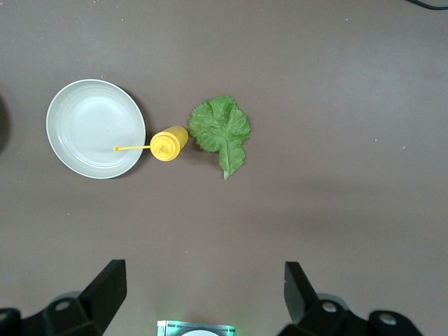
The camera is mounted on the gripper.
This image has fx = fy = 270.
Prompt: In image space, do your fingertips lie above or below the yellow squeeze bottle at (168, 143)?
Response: below

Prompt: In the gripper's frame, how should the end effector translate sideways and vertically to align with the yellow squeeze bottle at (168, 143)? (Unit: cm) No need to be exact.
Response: left 8; up 7

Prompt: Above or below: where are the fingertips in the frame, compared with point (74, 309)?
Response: above

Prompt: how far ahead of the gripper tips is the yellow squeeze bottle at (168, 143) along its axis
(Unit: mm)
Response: 266

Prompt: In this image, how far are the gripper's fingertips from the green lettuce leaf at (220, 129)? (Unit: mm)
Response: 415

